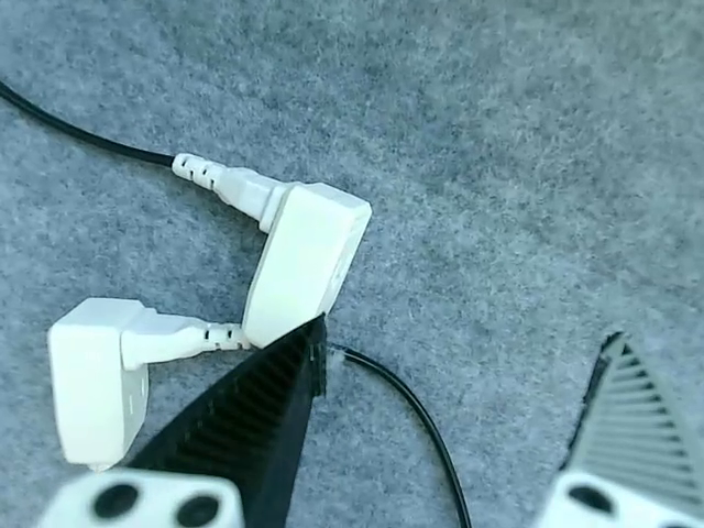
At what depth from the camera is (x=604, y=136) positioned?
5.78 inches

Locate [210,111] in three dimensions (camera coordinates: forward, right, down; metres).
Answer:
(0.152, -0.043, -0.047)

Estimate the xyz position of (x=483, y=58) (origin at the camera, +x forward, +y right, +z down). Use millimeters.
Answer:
(144, 38, -60)

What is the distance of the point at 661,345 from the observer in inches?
6.33

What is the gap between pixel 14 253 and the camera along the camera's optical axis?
16.8cm

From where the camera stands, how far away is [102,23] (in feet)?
0.48

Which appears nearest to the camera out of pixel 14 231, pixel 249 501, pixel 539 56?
pixel 249 501

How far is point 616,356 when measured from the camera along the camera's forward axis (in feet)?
0.34

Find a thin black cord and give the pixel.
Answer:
(411,399)

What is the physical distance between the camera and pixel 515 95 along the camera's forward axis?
145 mm

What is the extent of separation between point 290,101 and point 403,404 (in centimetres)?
10.6

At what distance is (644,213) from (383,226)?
0.08 meters

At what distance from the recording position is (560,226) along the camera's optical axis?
6.06 inches

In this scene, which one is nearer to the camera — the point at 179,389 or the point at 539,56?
the point at 539,56

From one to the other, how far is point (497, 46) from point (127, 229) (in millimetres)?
128

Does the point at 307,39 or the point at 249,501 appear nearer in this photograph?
the point at 249,501

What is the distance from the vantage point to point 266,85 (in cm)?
14.9

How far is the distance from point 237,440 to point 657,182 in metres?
0.14
